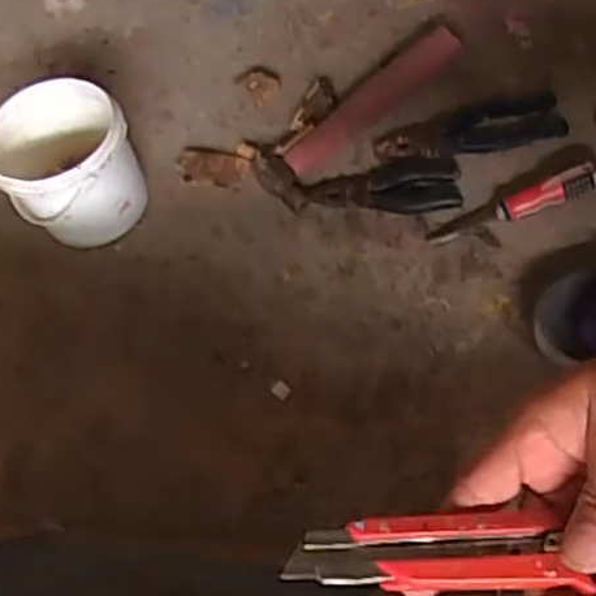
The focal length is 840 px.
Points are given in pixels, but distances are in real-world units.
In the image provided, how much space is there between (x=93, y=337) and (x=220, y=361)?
12.4 cm

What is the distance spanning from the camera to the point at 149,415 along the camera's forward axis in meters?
0.767

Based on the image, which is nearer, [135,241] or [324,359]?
[324,359]

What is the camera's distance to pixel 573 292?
2.289ft

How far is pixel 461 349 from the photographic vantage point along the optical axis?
0.736 m

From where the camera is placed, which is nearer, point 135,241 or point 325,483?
point 325,483

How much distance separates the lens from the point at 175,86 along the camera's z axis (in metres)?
0.924

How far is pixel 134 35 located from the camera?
3.184 feet

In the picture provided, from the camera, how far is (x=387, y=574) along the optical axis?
0.349 metres

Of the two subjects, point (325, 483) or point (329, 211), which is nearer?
point (325, 483)

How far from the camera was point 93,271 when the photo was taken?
837mm

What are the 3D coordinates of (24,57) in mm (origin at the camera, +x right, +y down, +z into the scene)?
(-317, -281, 978)

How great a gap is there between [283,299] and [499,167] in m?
0.246

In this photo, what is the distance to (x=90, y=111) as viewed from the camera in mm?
807

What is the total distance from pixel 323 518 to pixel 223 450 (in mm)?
100

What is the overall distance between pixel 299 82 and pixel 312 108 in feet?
0.139

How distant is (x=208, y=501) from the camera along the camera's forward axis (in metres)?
0.715

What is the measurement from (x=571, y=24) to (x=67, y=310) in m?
0.599

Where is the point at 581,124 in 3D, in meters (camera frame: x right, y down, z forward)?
(0.285, -0.174, 0.807)

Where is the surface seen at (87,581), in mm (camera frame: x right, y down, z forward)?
(-127, 170, 579)

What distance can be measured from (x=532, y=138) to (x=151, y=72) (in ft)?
1.419
